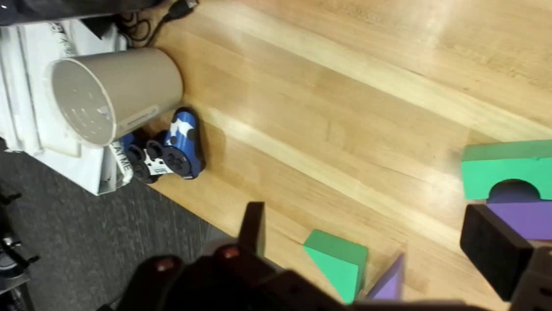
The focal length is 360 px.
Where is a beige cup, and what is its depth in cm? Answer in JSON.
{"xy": [115, 89], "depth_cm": 36.7}
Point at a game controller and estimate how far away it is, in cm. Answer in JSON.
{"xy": [168, 154], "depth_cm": 46.9}
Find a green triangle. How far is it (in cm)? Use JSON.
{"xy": [340, 271], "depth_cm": 42.9}
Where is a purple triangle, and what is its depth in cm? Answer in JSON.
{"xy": [386, 289], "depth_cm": 40.5}
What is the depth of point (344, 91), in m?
0.368
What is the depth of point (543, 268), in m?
0.107
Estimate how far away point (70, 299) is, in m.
3.995
